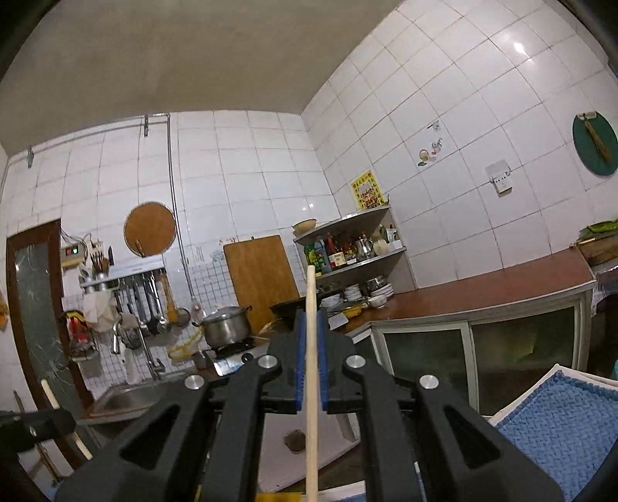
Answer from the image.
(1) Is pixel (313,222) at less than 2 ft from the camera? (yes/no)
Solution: No
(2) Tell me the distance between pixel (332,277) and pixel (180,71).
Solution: 6.4 ft
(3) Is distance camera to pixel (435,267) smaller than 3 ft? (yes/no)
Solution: No
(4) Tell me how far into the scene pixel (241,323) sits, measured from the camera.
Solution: 3.5 ft
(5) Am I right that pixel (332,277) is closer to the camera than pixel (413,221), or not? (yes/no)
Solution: No
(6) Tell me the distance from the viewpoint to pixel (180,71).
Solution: 3.8 ft
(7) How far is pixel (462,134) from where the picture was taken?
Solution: 3.4 ft
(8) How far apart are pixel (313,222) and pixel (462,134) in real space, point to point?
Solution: 3.9 ft
